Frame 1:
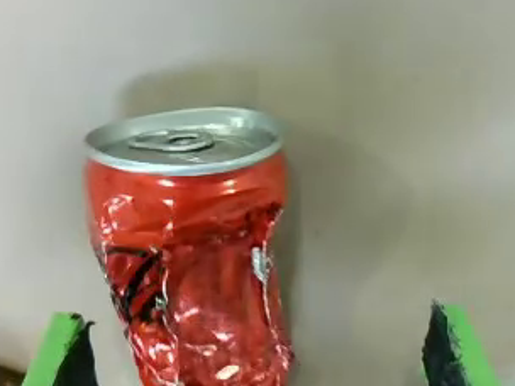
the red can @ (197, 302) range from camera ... 16.1 centimeters
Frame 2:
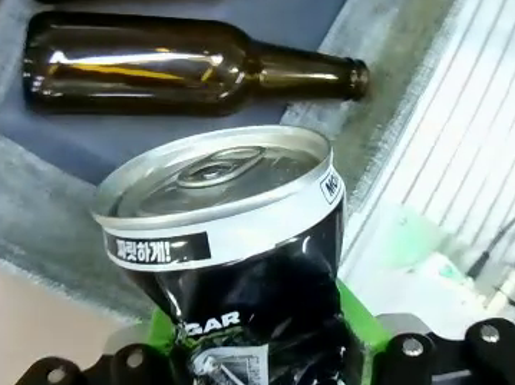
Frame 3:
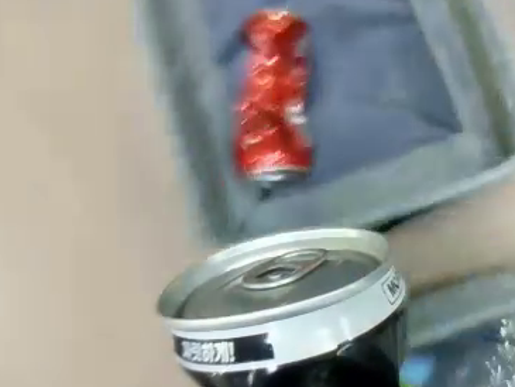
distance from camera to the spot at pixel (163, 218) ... 41.7 centimeters
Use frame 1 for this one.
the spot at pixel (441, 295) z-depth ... 20.6 centimeters
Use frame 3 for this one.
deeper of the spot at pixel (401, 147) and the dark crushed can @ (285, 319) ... The spot at pixel (401, 147)
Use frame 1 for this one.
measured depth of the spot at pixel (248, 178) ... 14.9 centimeters
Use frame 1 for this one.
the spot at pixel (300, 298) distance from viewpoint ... 20.6 centimeters
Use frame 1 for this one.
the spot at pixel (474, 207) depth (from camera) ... 19.2 centimeters
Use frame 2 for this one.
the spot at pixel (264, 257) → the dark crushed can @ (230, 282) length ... 0.9 centimeters
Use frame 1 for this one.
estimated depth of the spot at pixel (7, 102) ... 18.1 centimeters
